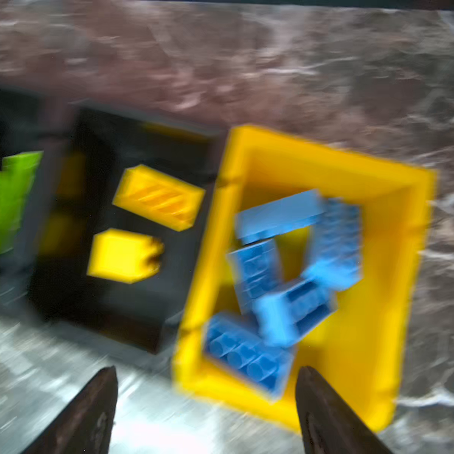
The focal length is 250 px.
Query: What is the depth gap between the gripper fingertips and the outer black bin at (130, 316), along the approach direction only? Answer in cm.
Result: 12.0 centimetres
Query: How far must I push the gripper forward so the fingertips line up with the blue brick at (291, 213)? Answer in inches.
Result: 4.8 inches
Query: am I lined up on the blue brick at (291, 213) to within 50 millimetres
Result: no
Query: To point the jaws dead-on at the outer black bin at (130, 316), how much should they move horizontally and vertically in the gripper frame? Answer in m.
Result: left: 0.068 metres, then down: 0.083 metres
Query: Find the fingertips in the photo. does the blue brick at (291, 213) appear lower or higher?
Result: higher
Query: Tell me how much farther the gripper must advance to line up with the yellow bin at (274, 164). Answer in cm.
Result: 12.0 centimetres
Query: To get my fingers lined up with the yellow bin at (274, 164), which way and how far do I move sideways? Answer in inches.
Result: right: 2.0 inches
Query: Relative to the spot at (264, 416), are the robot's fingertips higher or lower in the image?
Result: higher
